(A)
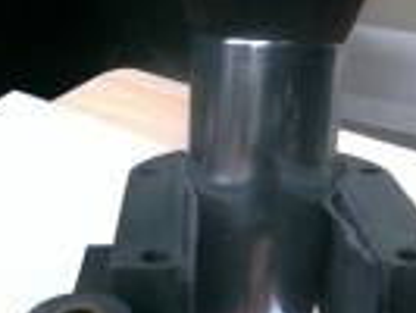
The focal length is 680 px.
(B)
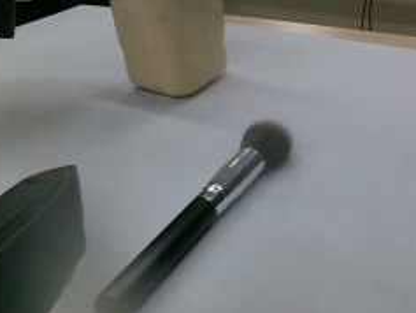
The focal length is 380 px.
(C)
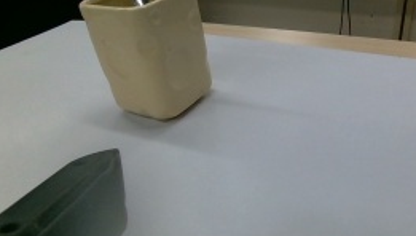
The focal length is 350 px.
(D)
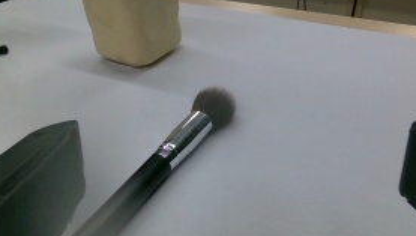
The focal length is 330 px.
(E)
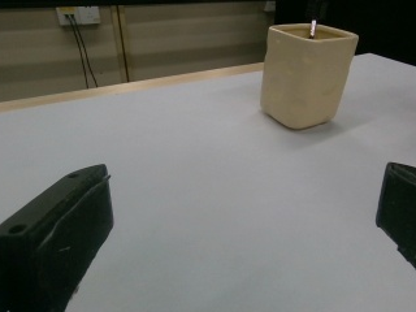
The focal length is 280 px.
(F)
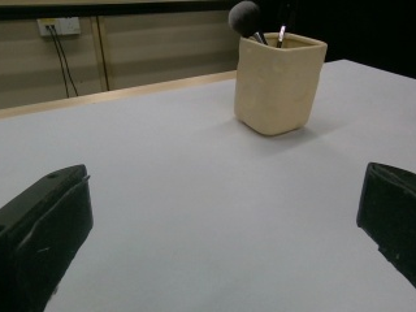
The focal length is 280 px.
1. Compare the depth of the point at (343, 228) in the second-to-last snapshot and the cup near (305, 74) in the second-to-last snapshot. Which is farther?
cup near (305, 74) in the second-to-last snapshot
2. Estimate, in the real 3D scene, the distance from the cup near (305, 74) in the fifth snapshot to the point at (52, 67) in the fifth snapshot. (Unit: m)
1.341
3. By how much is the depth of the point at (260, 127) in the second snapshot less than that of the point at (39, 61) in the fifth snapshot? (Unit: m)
1.021
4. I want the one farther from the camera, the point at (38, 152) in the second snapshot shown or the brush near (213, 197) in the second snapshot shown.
point at (38, 152) in the second snapshot shown
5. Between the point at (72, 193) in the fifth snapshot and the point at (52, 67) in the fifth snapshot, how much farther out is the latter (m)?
1.239
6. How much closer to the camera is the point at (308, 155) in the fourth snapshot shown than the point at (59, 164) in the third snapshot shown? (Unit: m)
0.081
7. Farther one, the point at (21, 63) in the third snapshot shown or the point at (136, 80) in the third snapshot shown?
point at (21, 63) in the third snapshot shown
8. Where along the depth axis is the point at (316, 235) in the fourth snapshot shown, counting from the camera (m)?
0.182
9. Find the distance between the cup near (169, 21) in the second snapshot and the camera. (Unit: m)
0.313
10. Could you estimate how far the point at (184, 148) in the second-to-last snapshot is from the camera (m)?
0.310
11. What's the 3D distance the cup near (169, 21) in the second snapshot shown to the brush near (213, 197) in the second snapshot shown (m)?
0.165
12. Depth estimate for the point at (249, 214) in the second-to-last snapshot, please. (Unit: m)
0.231
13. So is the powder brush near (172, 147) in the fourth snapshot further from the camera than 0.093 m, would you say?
yep
